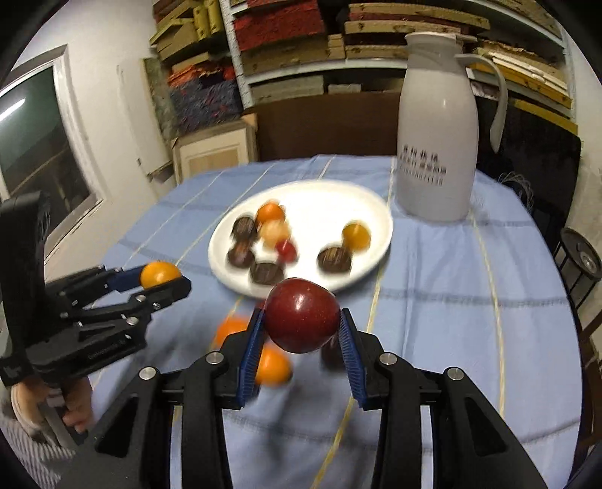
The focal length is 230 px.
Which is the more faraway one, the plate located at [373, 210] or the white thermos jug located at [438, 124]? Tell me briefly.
It would be the plate.
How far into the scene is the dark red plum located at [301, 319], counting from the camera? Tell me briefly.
Around 10.2 centimeters.
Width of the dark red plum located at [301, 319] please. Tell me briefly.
Somewhere near 3.8 centimeters.
